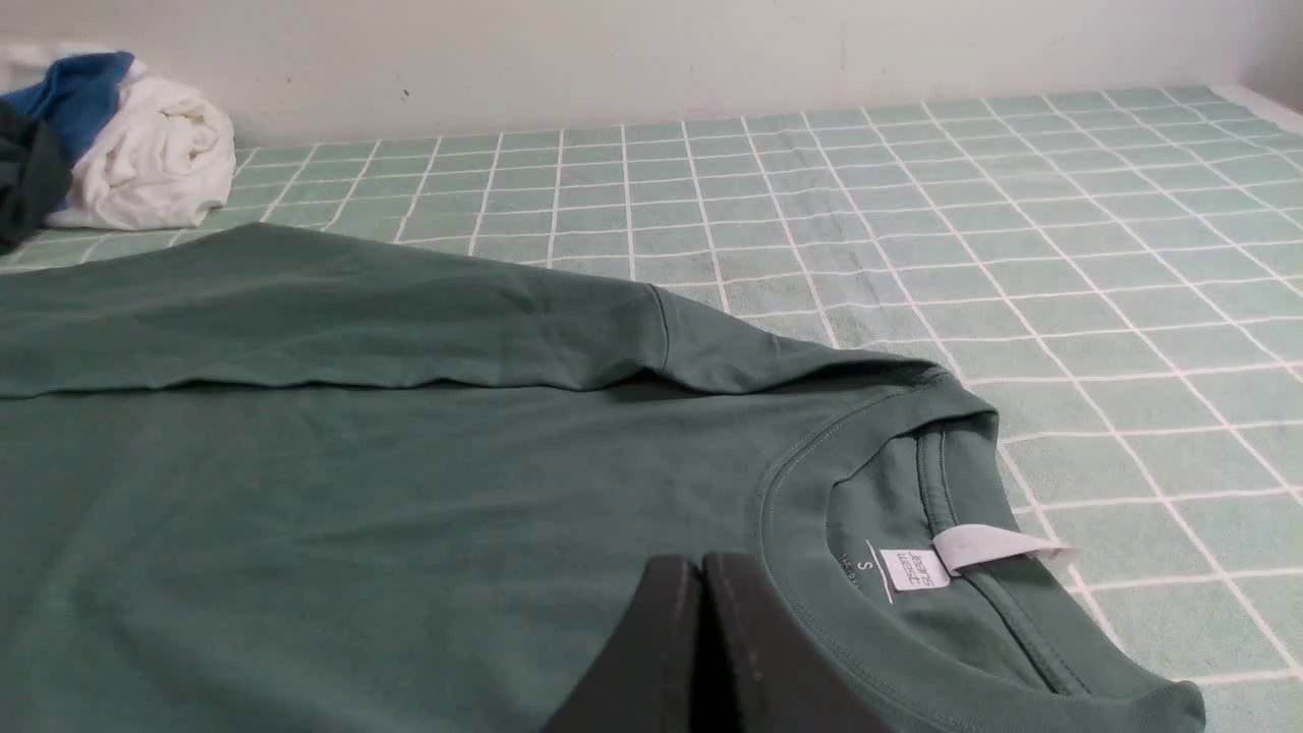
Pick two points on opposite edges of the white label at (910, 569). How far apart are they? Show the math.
Actual size ≈ 2.0 cm
Endpoints: (887, 571), (943, 567)
Apparent size = √((943 - 887)² + (571 - 567)²) = 56 px
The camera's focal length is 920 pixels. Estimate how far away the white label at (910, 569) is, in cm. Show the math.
Distance from the camera = focal length × actual size / apparent size = 920 × 2.0 / 56 = 32.9 cm
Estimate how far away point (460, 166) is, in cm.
68.5
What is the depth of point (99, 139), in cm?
64.5
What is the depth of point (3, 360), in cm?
46.0
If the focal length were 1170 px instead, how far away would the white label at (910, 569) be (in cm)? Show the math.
Distance from the camera = focal length × actual size / apparent size = 1170 × 2.0 / 56 = 41.8 cm
